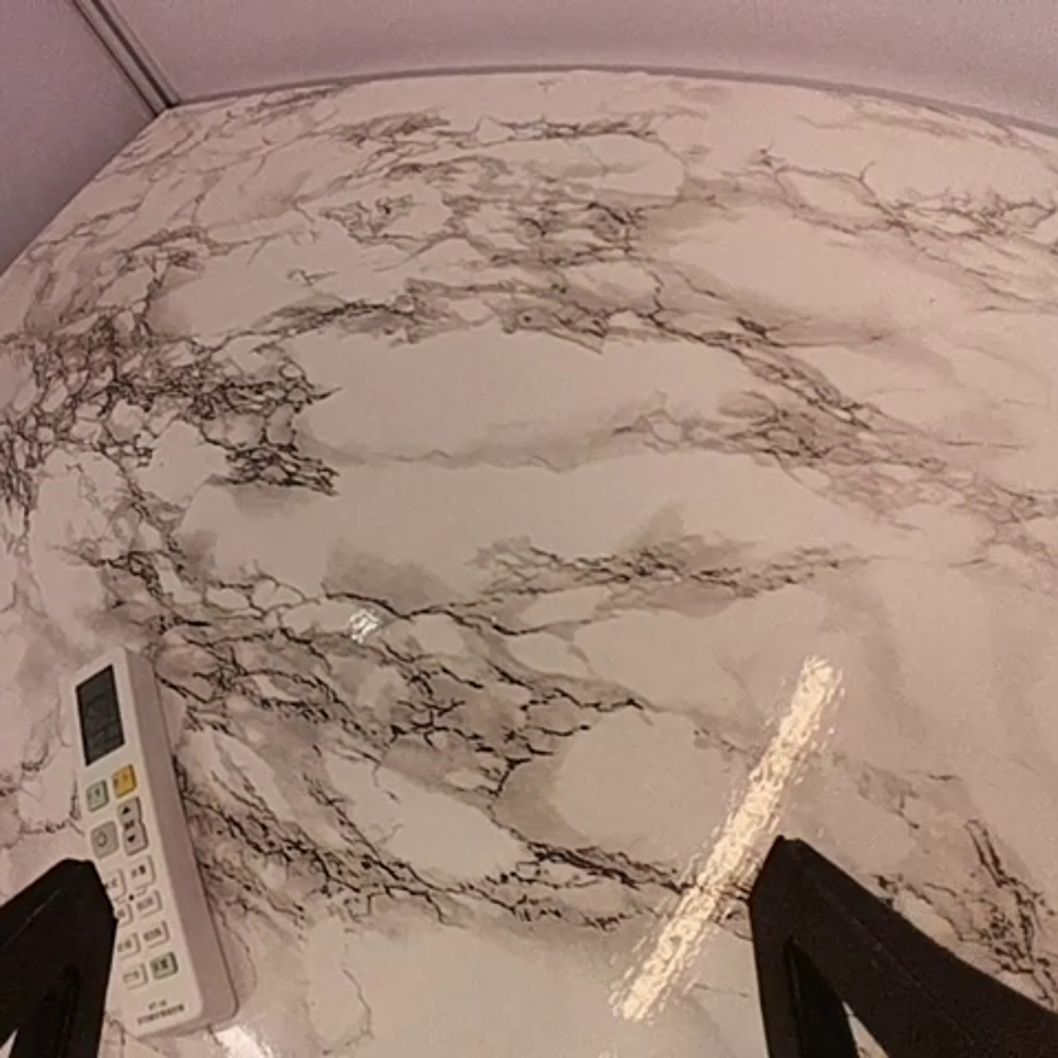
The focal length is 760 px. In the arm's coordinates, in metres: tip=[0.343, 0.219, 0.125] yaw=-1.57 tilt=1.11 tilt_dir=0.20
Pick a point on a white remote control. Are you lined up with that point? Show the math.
White remote control: pixel (168, 986)
Spot straight below the gripper: (591, 939)
Error right in the image ~ -0.129 m
Error up in the image ~ -0.016 m
Image right, in the arm's axes = (cos(yaw), sin(yaw)) = (cos(-1.57), sin(-1.57)) = (0.001, -1.000)
Image up, in the arm's axes = (-sin(yaw), cos(yaw)) = (1.000, 0.001)
Move = error right * image right + error up * image up = -0.129 * (0.001, -1.000) + (-0.016) * (1.000, 0.001) = (-0.016, 0.129) m
New position = tip + move = (0.343, 0.219) + (-0.016, 0.129) = (0.327, 0.348) m
Length of the move = sqrt((-0.016)**2 + 0.129**2) = 0.130 m
Lined up (within 0.02 m)? 0.130 >= 0.02, so no
